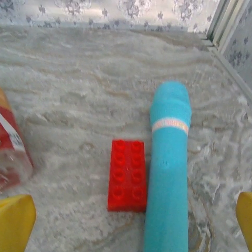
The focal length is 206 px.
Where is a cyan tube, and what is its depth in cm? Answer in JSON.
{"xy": [167, 168], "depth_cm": 17.0}
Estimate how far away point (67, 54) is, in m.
0.317
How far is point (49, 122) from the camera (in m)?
0.229
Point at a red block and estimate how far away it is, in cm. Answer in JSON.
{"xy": [127, 175], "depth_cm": 17.7}
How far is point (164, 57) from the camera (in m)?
0.348
